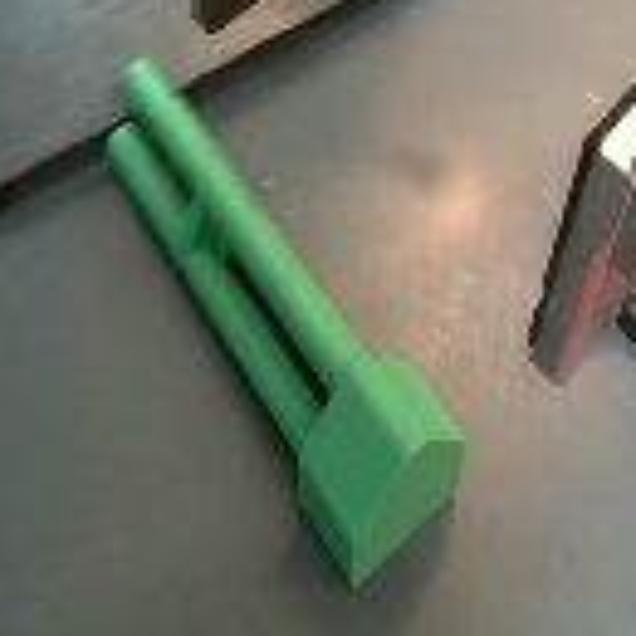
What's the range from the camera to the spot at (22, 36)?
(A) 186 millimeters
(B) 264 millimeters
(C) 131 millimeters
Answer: (B) 264 millimeters
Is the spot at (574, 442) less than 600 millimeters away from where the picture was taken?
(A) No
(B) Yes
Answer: (B) Yes
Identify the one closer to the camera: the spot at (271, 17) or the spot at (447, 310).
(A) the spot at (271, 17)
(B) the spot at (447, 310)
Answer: (B) the spot at (447, 310)
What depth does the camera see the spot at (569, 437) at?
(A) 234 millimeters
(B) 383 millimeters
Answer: (A) 234 millimeters
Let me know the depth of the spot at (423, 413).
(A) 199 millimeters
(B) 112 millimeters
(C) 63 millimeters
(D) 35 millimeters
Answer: (A) 199 millimeters
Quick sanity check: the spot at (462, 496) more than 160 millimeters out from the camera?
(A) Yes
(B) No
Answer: (A) Yes
